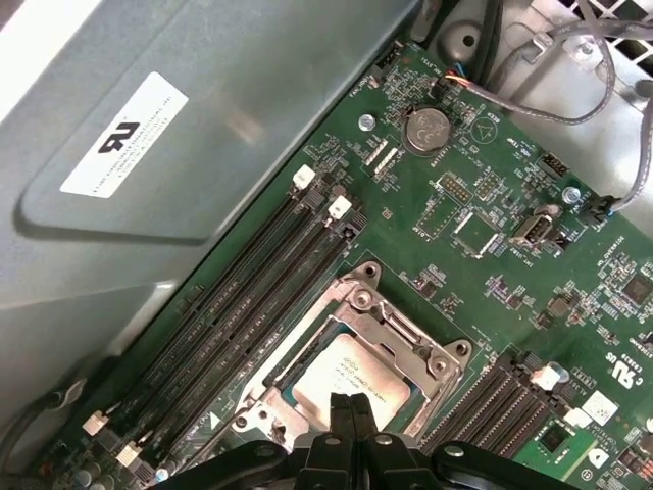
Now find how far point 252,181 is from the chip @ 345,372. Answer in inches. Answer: roughly 3.7 inches
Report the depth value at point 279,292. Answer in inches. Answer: 7.4 inches from the camera.
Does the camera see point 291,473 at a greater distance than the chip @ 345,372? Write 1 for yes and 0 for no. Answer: 0
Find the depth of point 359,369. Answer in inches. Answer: I'd say 7.1 inches.
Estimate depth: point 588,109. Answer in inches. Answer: Estimated at 7.9 inches.
